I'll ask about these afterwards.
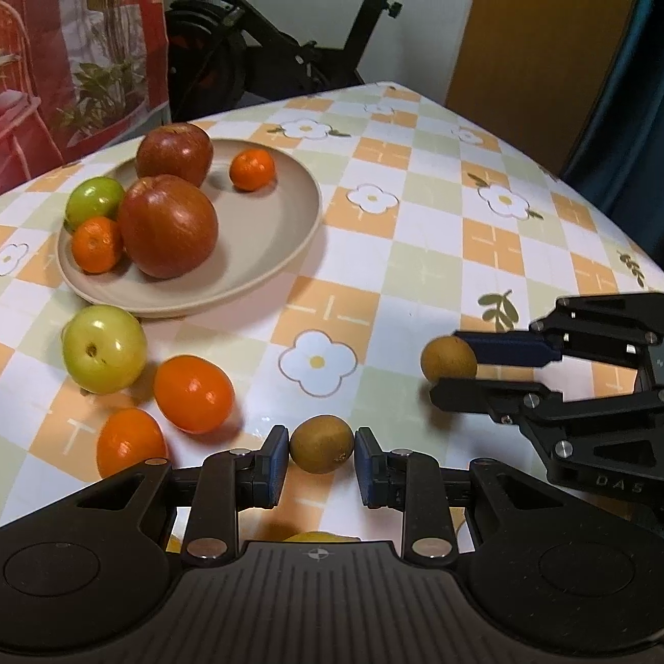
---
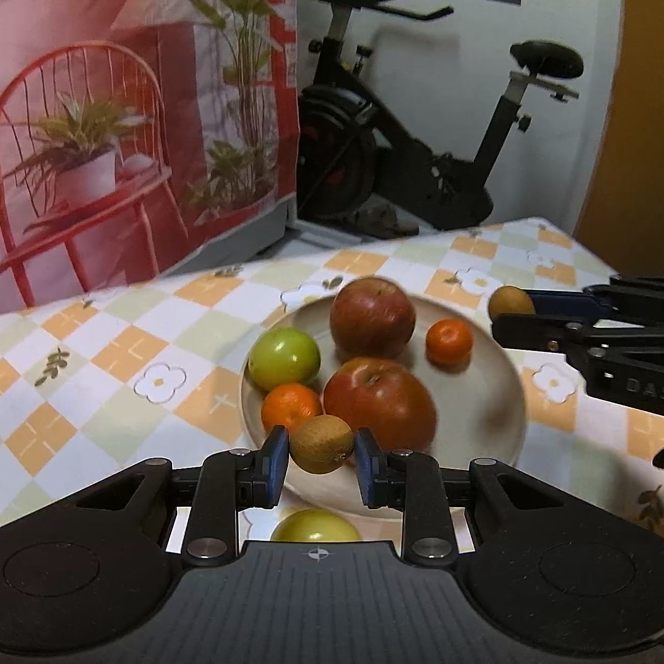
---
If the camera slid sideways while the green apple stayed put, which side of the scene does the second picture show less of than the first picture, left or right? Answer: right
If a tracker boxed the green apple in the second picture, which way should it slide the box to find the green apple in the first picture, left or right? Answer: left
